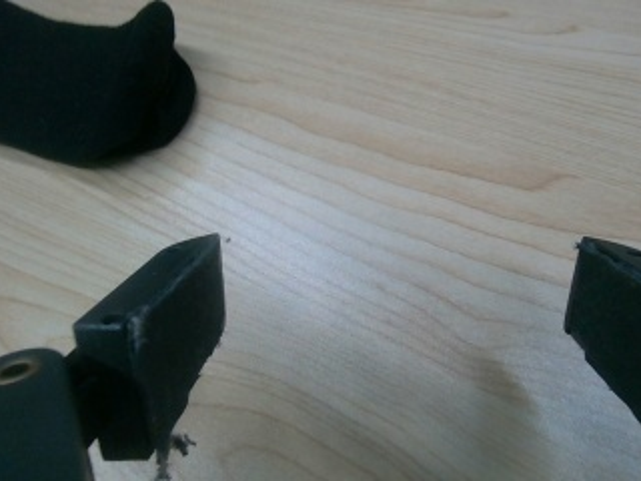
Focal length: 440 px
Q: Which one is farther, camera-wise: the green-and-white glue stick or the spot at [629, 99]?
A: I don't see the green-and-white glue stick anywhere in the frame.
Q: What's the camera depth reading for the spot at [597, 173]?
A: The scene depth at the spot at [597, 173] is 0.149 meters.
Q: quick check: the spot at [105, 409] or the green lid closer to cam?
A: I can't answer that: there isn't a green lid in the photo.
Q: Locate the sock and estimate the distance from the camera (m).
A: [51, 83], 0.204 meters
